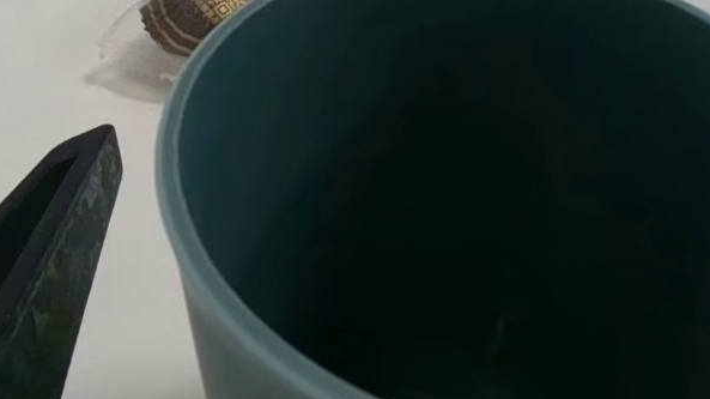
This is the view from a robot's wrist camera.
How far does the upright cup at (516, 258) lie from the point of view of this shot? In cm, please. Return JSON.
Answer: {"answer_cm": 12.6}
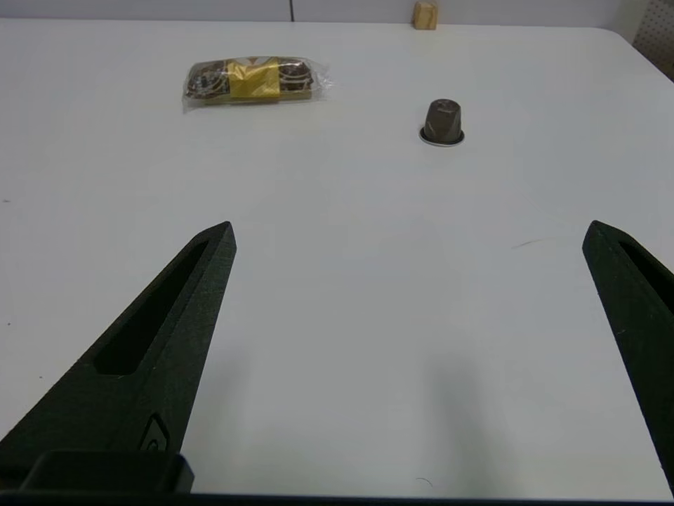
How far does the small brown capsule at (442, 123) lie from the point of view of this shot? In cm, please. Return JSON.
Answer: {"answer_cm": 33.9}
